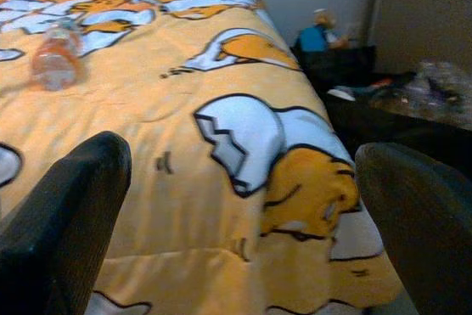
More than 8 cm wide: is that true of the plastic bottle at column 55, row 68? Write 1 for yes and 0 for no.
0

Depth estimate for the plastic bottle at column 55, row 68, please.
About 0.435 m from the camera.

